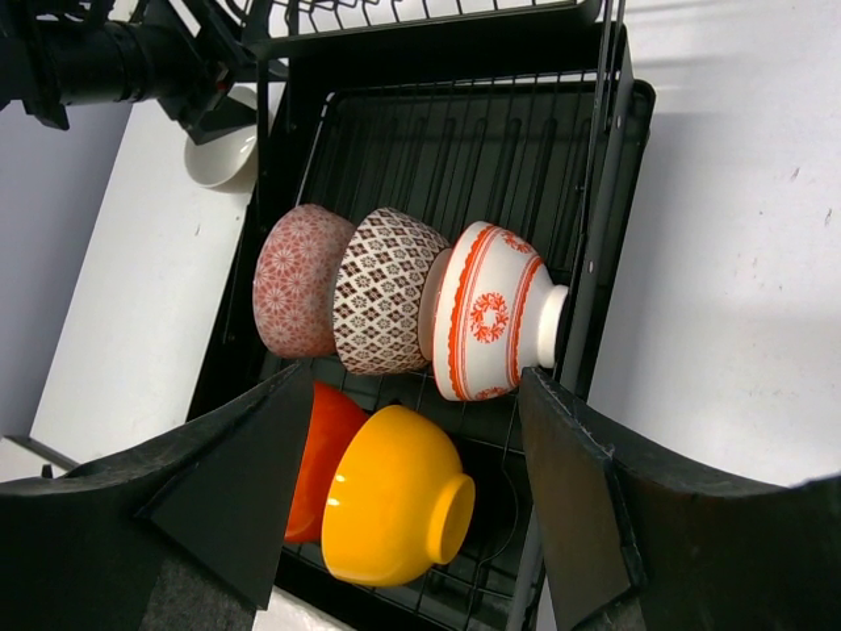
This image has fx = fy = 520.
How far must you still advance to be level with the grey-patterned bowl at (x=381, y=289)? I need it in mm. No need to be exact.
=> 123
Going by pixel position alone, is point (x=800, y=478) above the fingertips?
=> no
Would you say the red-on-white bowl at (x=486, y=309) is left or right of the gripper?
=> right
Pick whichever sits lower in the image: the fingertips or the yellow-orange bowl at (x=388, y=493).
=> the yellow-orange bowl at (x=388, y=493)
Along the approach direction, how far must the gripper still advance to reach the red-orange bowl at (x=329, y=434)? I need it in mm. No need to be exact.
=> 69
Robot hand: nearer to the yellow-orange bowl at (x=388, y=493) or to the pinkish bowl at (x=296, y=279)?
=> yellow-orange bowl
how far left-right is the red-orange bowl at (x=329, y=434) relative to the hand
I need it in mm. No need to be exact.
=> 60 to the left
